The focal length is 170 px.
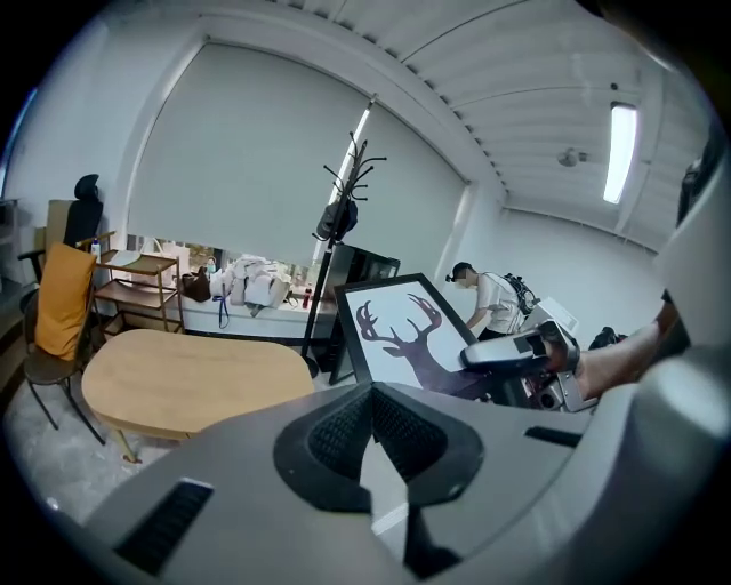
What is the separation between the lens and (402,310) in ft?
0.683

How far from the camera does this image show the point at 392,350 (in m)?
0.168

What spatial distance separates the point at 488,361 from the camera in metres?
0.141

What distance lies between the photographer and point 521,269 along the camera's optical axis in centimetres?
219.0

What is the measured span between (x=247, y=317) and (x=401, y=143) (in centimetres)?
221.9

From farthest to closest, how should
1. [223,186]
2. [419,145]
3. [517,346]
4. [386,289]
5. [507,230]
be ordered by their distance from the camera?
[507,230]
[419,145]
[223,186]
[386,289]
[517,346]

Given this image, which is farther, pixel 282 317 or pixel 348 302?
pixel 282 317

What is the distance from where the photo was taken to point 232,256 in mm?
1232

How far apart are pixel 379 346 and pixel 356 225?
1.578 m

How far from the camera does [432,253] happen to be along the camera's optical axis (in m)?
2.219

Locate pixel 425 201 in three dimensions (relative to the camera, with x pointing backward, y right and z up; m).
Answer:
(-1.850, 0.682, 1.105)

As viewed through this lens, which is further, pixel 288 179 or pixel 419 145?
pixel 419 145

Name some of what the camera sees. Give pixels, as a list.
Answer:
- table (184, 378)

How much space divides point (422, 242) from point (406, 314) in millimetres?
2068

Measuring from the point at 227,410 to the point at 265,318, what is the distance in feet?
3.258

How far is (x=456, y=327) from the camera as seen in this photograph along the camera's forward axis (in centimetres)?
19.4

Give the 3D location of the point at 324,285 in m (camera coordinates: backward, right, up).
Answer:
(-1.407, -0.358, 0.078)

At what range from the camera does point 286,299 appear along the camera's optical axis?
4.892ft
